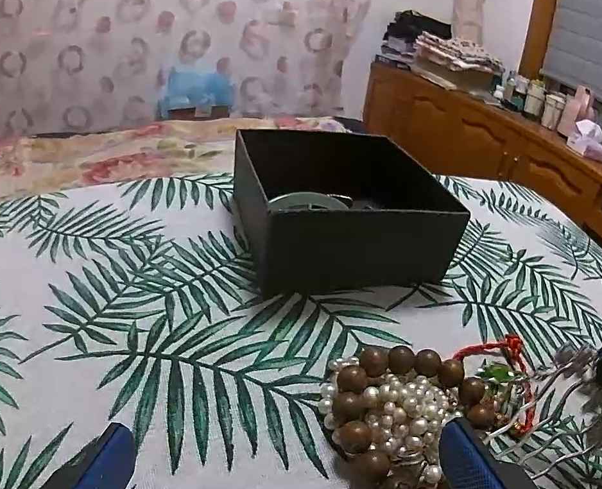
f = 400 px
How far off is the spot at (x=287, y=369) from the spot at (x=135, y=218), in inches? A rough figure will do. 7
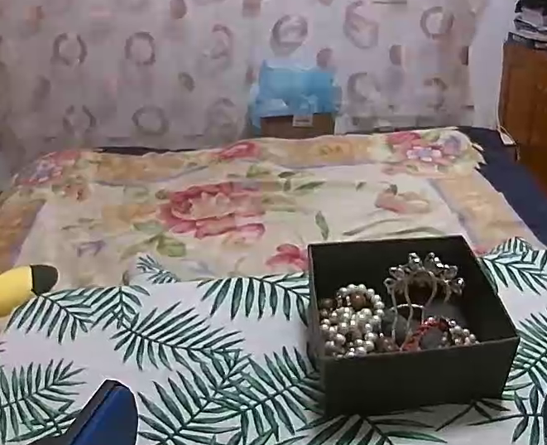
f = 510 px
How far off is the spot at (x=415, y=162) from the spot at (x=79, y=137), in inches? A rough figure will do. 59
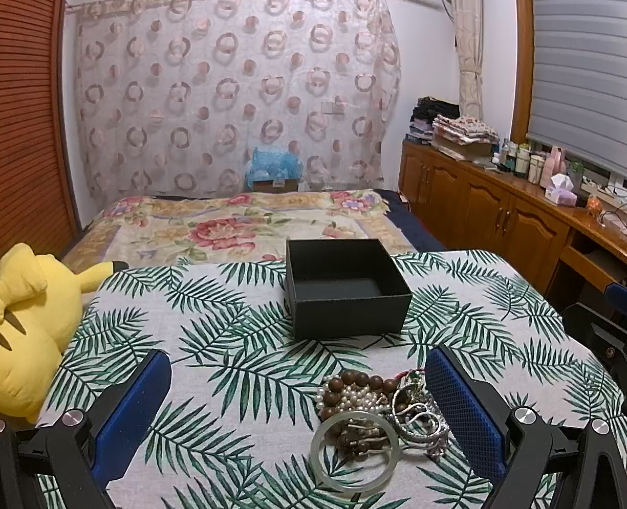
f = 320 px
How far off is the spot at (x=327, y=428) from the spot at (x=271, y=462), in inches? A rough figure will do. 2
